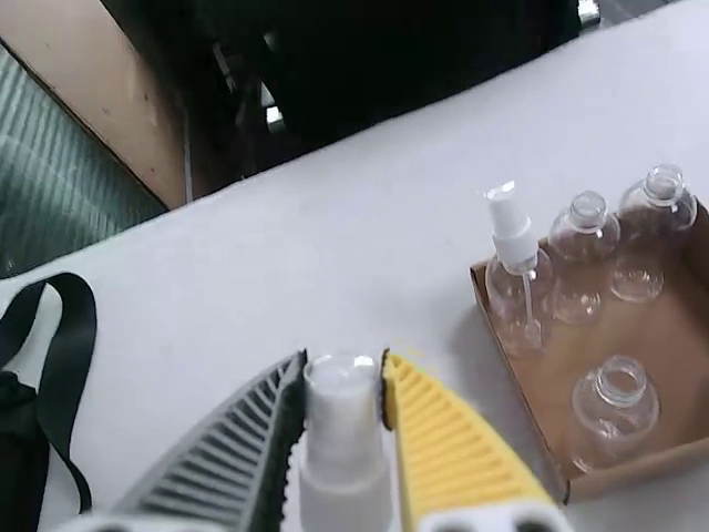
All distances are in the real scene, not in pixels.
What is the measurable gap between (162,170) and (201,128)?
343 mm

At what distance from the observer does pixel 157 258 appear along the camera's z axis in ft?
1.662

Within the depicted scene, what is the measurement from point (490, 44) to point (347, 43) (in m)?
0.191

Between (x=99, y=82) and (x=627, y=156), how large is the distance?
1.023 m

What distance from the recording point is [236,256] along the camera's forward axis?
1.583ft

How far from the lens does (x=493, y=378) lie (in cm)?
36.1

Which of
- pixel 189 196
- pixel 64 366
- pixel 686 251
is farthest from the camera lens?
pixel 189 196

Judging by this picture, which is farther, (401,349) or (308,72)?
(308,72)

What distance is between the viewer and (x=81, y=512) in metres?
0.378

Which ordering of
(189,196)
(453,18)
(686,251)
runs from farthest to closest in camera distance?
(189,196) > (453,18) > (686,251)

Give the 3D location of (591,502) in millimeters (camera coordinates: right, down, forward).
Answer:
(143, 142, 303)

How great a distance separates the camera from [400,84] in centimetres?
66.7

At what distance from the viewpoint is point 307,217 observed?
48.6 cm

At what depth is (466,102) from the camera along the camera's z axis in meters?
0.515

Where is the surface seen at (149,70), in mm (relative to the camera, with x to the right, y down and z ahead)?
(-529, -507, 1288)

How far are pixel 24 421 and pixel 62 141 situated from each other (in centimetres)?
68.2

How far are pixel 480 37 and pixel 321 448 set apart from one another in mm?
634

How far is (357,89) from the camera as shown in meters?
0.664

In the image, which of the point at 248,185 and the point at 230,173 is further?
the point at 230,173

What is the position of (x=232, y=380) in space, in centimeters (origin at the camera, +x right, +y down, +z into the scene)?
(-10.1, 9.3, 41.2)

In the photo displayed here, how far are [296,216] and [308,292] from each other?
88 mm

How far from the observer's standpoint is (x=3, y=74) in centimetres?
83.0
